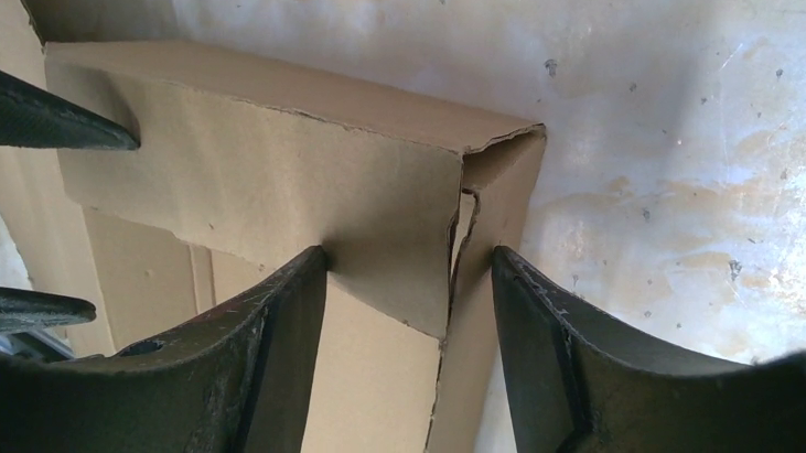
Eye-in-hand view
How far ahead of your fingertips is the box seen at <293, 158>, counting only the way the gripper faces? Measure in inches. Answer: 0.6 inches
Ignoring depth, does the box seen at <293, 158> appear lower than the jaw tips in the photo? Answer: no
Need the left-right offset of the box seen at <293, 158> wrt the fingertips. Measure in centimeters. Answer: 3.3 centimeters left
